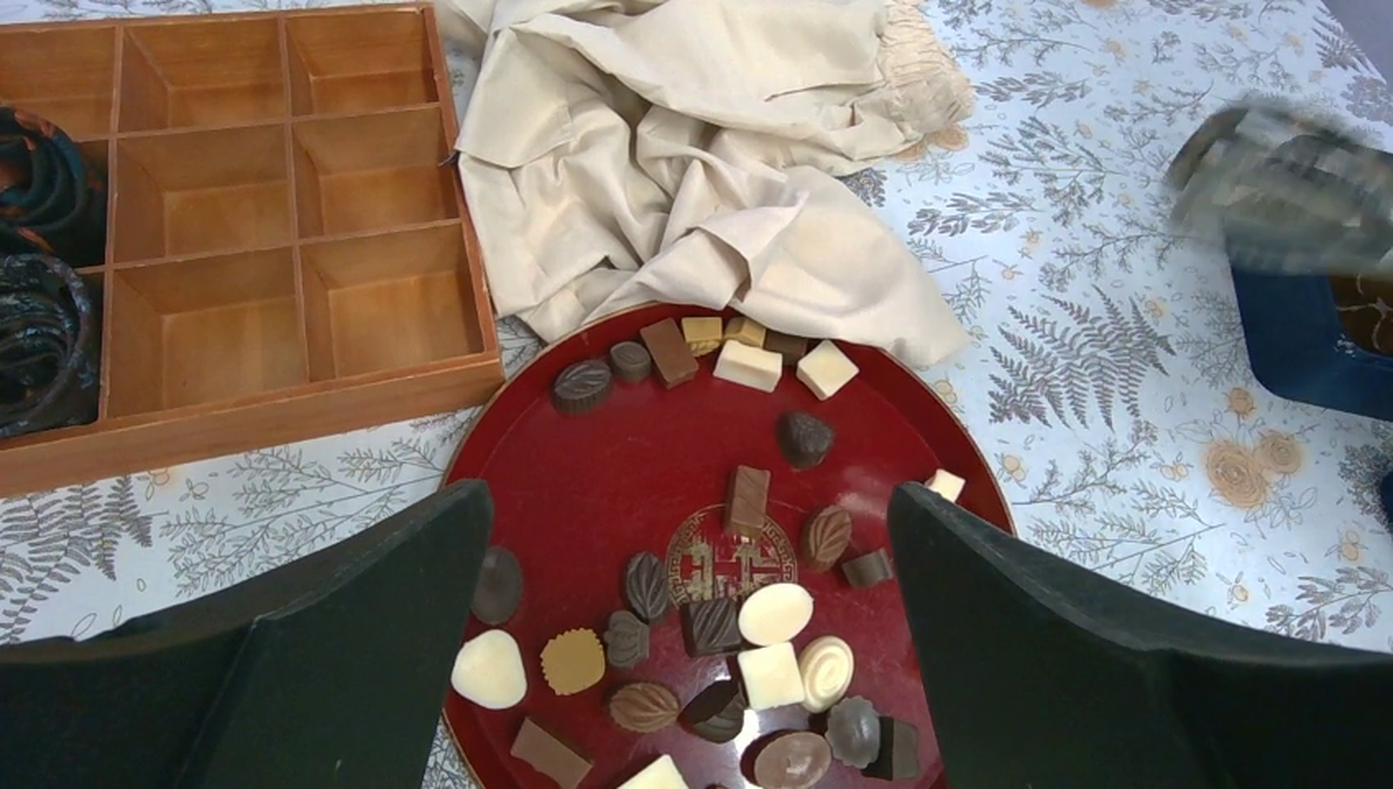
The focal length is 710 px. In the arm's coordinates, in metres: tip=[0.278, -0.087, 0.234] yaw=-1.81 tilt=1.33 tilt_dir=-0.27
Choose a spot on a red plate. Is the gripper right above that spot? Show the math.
Red plate: at (606, 477)
Going straight down, the gripper lands at: (638, 630)
Offset right in the image ≈ -0.019 m
Offset up in the image ≈ 0.080 m
Image right, in the arm's axes = (cos(yaw), sin(yaw)) = (cos(-1.81), sin(-1.81)) = (-0.237, -0.972)
Image up, in the arm's axes = (-sin(yaw), cos(yaw)) = (0.972, -0.237)
Move = offset right * image right + offset up * image up = -0.019 * (-0.237, -0.972) + 0.080 * (0.972, -0.237) = (0.082, 0.000) m
New position = tip + move = (0.278, -0.087) + (0.082, 0.000) = (0.360, -0.087) m
Length of the move = sqrt(0.082^2 + 0.000^2) = 0.082 m
Lined up (within 0.02 m)? 0.082 >= 0.02, so no
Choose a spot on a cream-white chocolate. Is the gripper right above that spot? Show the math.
Cream-white chocolate: at (776, 612)
Going straight down, the gripper lands at: (638, 630)
Offset right in the image ≈ 0.067 m
Offset up in the image ≈ 0.010 m
Image right, in the arm's axes = (cos(yaw), sin(yaw)) = (cos(-1.81), sin(-1.81)) = (-0.237, -0.972)
Image up, in the arm's axes = (-sin(yaw), cos(yaw)) = (0.972, -0.237)
Move = offset right * image right + offset up * image up = 0.067 * (-0.237, -0.972) + 0.010 * (0.972, -0.237) = (-0.006, -0.067) m
New position = tip + move = (0.278, -0.087) + (-0.006, -0.067) = (0.272, -0.154) m
Length of the move = sqrt((-0.006)^2 + (-0.067)^2) = 0.067 m
Lined up (within 0.02 m)? 0.067 >= 0.02, so no
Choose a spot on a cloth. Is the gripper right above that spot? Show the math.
Cloth: at (669, 119)
Going straight down, the gripper lands at: (638, 630)
Offset right in the image ≈ 0.005 m
Offset up in the image ≈ 0.293 m
Image right, in the arm's axes = (cos(yaw), sin(yaw)) = (cos(-1.81), sin(-1.81)) = (-0.237, -0.972)
Image up, in the arm's axes = (-sin(yaw), cos(yaw)) = (0.972, -0.237)
Move = offset right * image right + offset up * image up = 0.005 * (-0.237, -0.972) + 0.293 * (0.972, -0.237) = (0.284, -0.074) m
New position = tip + move = (0.278, -0.087) + (0.284, -0.074) = (0.562, -0.161) m
Length of the move = sqrt(0.284^2 + (-0.074)^2) = 0.293 m
Lined up (within 0.02 m)? 0.293 >= 0.02, so no
